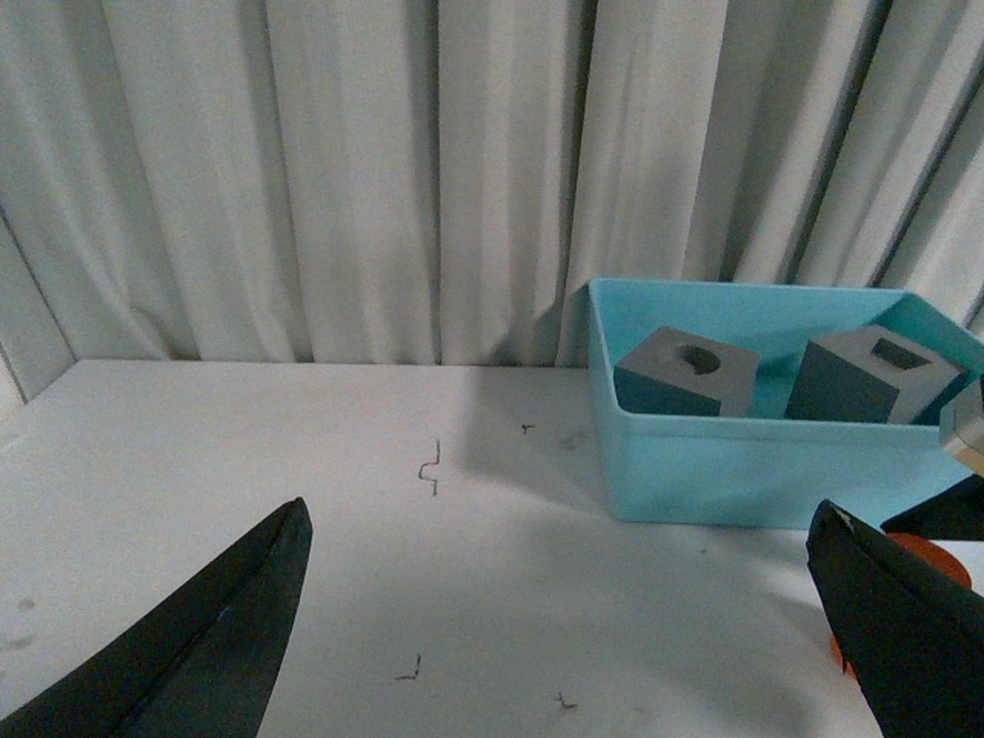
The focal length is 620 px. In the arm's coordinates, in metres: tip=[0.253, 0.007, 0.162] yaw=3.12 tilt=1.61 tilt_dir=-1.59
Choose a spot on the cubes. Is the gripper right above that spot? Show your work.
Cubes: pixel (684, 377)
Where the gripper would land: below the image
Error right in the image ≈ 0.149 m
Error up in the image ≈ 0.342 m
Image right, in the arm's axes = (cos(yaw), sin(yaw)) = (cos(3.12), sin(3.12)) = (-1.000, 0.022)
Image up, in the arm's axes = (-sin(yaw), cos(yaw)) = (-0.022, -1.000)
Move = error right × image right + error up × image up = 0.149 × (-1.000, 0.022) + 0.342 × (-0.022, -1.000) = (-0.157, -0.339) m
New position = tip + move = (0.253, 0.007) + (-0.157, -0.339) = (0.096, -0.332) m
Length of the move = √((-0.157)² + (-0.339)²) = 0.374 m
Lined up (within 0.02 m)? 0.374 ≥ 0.02, so no
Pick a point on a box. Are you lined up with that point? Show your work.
Box: pixel (738, 462)
Where the gripper would land: below the image
Error right in the image ≈ 0.168 m
Error up in the image ≈ 0.264 m
Image right, in the arm's axes = (cos(yaw), sin(yaw)) = (cos(3.12), sin(3.12)) = (-1.000, 0.022)
Image up, in the arm's axes = (-sin(yaw), cos(yaw)) = (-0.022, -1.000)
Move = error right × image right + error up × image up = 0.168 × (-1.000, 0.022) + 0.264 × (-0.022, -1.000) = (-0.174, -0.260) m
New position = tip + move = (0.253, 0.007) + (-0.174, -0.260) = (0.079, -0.253) m
Length of the move = √((-0.174)² + (-0.260)²) = 0.313 m
Lined up (within 0.02 m)? 0.313 ≥ 0.02, so no
